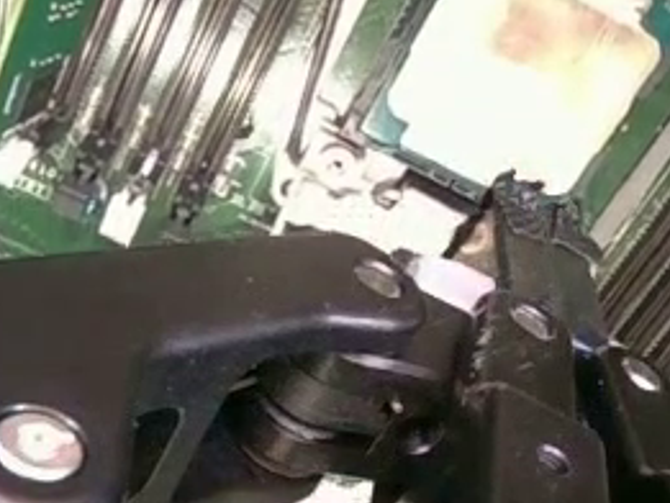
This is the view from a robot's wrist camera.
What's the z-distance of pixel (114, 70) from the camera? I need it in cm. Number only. 20.8
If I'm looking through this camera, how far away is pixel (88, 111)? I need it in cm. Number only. 21.2
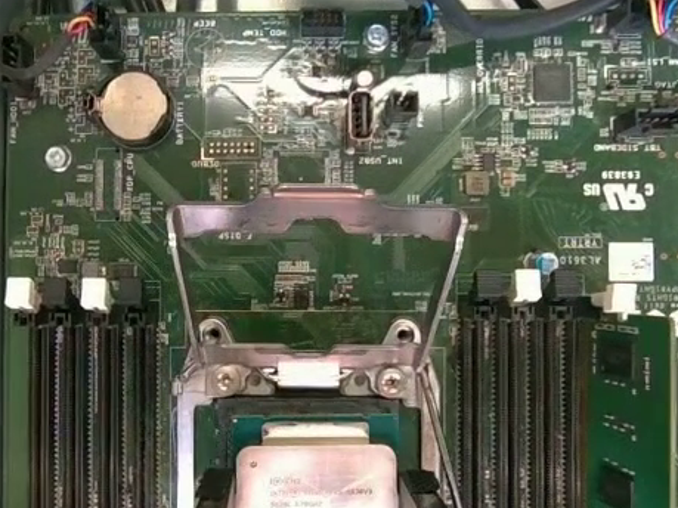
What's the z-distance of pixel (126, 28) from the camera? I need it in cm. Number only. 17.1
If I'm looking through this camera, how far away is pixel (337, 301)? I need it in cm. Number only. 17.1
